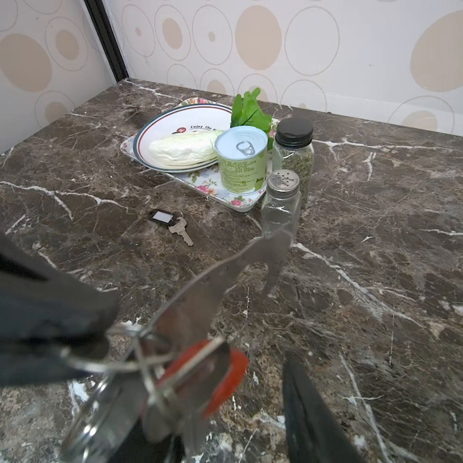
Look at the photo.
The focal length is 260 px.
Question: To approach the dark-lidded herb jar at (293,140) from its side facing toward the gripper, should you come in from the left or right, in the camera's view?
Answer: left

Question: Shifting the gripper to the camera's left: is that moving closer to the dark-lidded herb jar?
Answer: no

